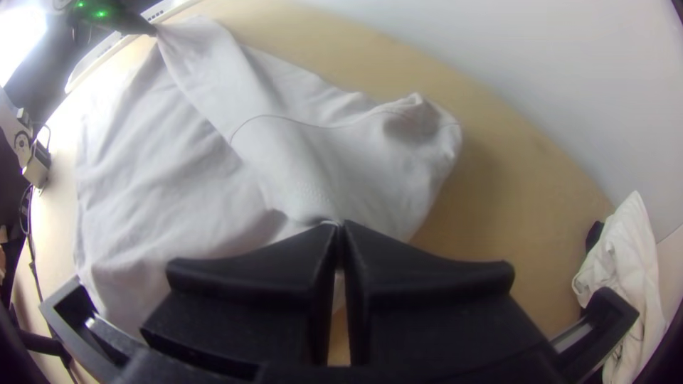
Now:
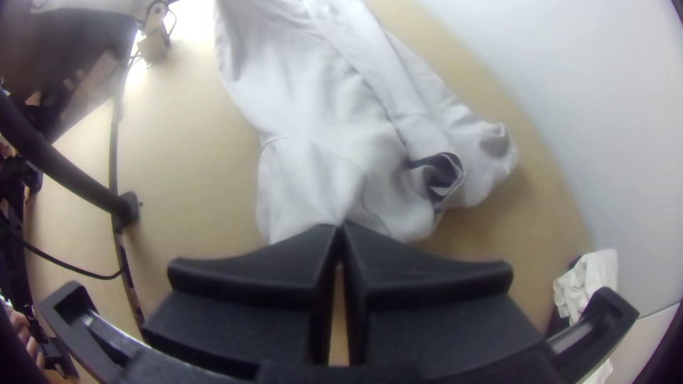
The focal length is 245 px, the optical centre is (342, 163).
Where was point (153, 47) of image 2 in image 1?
[37, 173]
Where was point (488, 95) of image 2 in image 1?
[394, 61]
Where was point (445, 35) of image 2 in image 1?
[321, 13]
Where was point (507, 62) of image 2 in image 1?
[412, 11]
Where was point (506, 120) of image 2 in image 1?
[431, 83]
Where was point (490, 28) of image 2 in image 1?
out of view
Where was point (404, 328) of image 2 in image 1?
on the gripper
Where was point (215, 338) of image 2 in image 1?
on the gripper
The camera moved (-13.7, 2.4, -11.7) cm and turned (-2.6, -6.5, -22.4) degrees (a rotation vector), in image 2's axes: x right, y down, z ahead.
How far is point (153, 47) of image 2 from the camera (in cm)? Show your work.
In image 1: (37, 173)
Lens distortion: too large to triangulate
Depth ≈ 33.9 cm
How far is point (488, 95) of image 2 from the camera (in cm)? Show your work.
In image 1: (394, 61)
Lens distortion: too large to triangulate
Depth ≈ 42.9 cm
